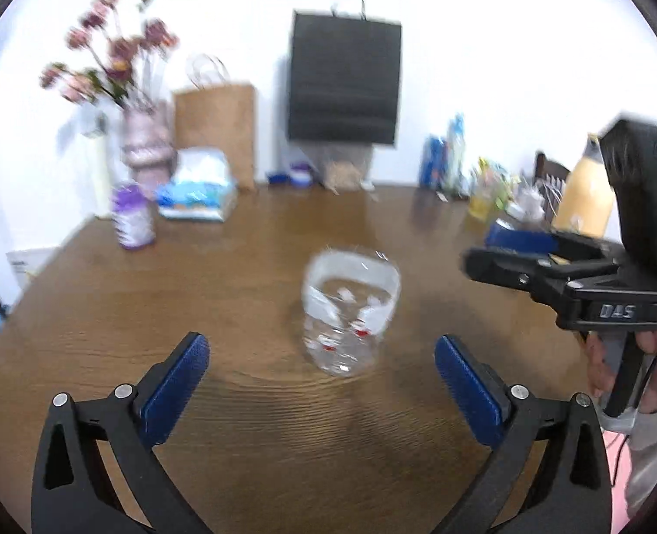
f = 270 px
Question: Is it the case that the tissue pack at (199, 189) is closer to the camera than the spot at pixel (116, 293)?
Answer: No.

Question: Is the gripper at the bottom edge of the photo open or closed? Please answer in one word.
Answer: Open

Question: How far off is the purple jar at (132, 216) from whoever took this picture?
Answer: ~12.8 inches.

Question: Estimate the distance from the camera to the spot at pixel (340, 455).
Answer: ~6.3 inches.

Question: Okay, the brown wooden table at (243, 285) versus the flower vase at (142, 141): which one's closer to the camera?
Answer: The brown wooden table.

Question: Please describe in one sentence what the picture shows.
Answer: The picture shows a brown wooden table bearing a clear plastic container, a tissue pack, bags, a vase of flowers and various bottles, with black robotic jaws with blue pads in the foreground and another such device held by a hand at the right.

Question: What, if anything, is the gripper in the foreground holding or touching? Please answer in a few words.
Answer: Nothing at all

